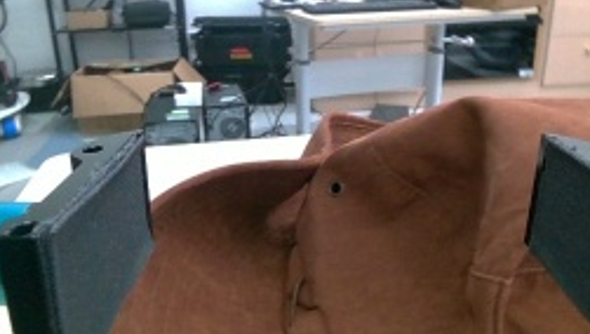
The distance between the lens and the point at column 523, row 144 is 17.4 cm.
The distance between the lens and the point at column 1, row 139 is 244.1 cm.
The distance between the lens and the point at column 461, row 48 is 279.0 cm.
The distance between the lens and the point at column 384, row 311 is 20.6 cm.
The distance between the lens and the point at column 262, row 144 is 51.5 cm.
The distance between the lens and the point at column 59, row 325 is 7.0 cm.
